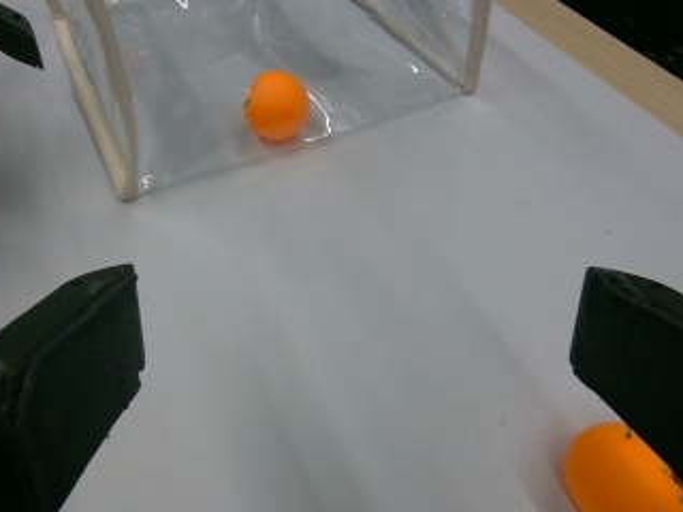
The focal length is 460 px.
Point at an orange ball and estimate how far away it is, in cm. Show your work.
Position in the image: (276, 109)
Endpoints: (276, 71), (276, 141)
Apparent size = 141 - 71 = 70 px
Physical size: about 4.0 cm
Distance = focal length * physical size / apparent size = 460 * 4.0 / 70 = 26.3 cm
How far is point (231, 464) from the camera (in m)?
0.184
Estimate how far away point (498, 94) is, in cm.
32.6
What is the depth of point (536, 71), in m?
0.345
